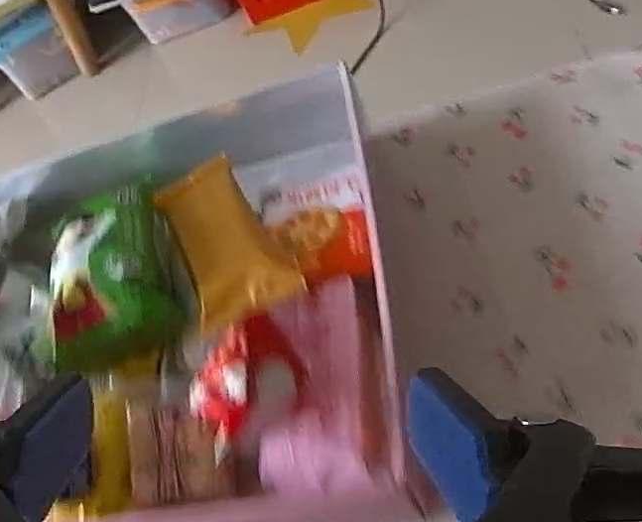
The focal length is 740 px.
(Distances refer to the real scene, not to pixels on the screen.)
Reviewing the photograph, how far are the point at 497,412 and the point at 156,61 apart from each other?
3.058 feet

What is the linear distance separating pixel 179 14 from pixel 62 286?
2.773 feet

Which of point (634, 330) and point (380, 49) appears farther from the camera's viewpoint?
point (380, 49)

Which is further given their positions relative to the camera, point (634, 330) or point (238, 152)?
point (238, 152)

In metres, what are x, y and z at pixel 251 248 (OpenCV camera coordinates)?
(-0.026, -0.005, 0.278)

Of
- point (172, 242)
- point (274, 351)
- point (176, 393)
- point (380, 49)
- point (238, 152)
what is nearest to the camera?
point (274, 351)

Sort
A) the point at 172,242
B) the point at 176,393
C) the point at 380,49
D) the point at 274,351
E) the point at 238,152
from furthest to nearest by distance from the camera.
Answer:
1. the point at 380,49
2. the point at 238,152
3. the point at 172,242
4. the point at 176,393
5. the point at 274,351

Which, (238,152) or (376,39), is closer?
(238,152)

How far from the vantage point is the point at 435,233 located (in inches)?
12.03

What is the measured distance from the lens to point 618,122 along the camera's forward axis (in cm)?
30.3

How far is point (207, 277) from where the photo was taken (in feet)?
0.907

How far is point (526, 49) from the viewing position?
31.57 inches

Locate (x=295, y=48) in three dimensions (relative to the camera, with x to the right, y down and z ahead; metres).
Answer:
(-0.032, -0.281, 0.953)

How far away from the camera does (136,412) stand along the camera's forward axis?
25.7 centimetres

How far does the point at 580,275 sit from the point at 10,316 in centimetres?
24.4

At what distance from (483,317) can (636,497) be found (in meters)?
0.195

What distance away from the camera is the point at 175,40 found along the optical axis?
106.5 cm

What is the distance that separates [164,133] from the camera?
1.130 feet

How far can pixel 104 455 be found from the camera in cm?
26.3

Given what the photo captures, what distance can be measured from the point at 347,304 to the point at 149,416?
0.268 feet

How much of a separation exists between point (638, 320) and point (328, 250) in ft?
0.393

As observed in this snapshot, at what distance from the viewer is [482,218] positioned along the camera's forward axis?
0.990ft

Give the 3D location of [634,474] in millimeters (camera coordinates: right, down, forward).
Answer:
(39, 26, 83)
